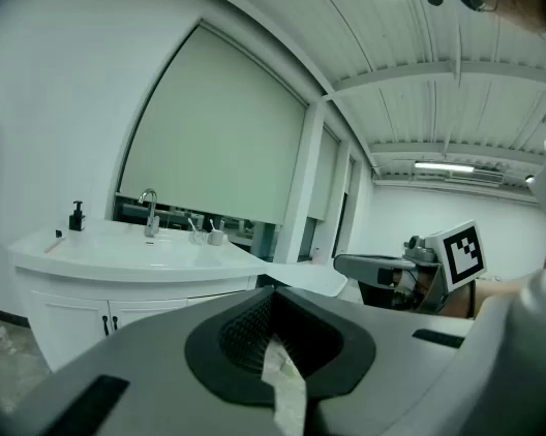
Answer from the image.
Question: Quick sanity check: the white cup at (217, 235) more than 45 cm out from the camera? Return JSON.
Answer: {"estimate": true}

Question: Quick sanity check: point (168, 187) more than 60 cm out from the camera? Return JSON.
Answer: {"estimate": true}

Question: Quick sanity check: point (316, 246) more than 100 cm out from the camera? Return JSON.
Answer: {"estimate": true}

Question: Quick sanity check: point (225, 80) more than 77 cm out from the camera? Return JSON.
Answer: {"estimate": true}

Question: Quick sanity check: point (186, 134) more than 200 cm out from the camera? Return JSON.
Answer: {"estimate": false}

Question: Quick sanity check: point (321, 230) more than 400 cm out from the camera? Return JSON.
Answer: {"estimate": false}

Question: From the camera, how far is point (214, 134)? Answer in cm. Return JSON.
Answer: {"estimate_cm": 112.8}

